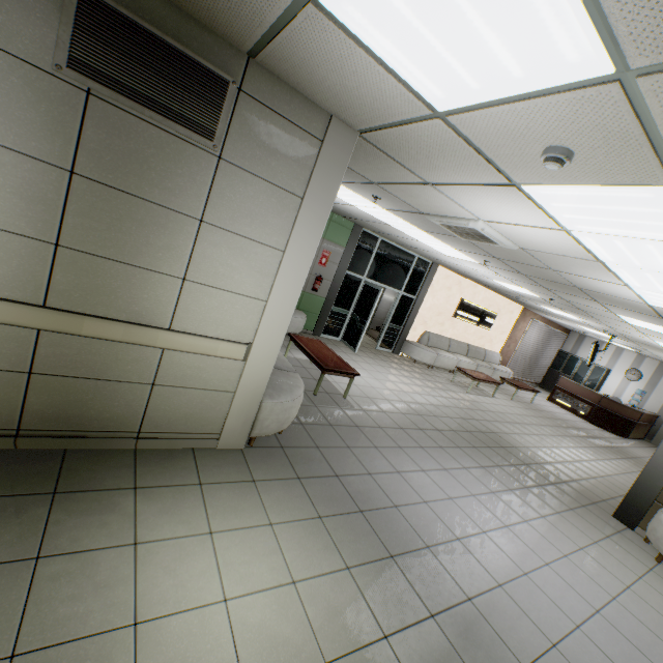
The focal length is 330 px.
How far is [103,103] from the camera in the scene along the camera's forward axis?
209 cm

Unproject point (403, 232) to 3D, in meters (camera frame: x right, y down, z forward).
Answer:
(1.59, -2.18, 7.30)

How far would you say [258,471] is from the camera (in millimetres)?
3318

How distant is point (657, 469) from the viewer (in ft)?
17.0

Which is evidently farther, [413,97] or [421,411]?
[421,411]

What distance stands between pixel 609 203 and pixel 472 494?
12.3 ft

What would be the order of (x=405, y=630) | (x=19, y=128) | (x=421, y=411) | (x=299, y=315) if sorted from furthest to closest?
1. (x=299, y=315)
2. (x=421, y=411)
3. (x=405, y=630)
4. (x=19, y=128)

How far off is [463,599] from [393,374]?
6.11 meters

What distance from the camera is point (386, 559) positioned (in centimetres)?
288

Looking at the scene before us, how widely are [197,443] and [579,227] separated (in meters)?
4.16

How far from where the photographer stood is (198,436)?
3.29 m

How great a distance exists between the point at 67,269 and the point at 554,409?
603 inches

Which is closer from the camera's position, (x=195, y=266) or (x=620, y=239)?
(x=195, y=266)

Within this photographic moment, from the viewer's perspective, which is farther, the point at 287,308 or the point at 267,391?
the point at 267,391

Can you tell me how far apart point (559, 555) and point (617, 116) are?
14.9ft

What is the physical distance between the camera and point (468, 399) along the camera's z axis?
9.33m

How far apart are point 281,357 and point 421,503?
8.51ft

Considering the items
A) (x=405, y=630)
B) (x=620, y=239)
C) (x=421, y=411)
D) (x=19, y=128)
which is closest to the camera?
(x=19, y=128)

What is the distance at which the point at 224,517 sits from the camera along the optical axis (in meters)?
2.67

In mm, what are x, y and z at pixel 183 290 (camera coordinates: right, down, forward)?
(-1214, -337, 2727)

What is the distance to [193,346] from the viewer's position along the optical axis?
9.45 ft

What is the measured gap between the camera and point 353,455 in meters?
4.28

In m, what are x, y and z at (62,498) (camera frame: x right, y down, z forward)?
(-1.88, 1.17, 2.32)
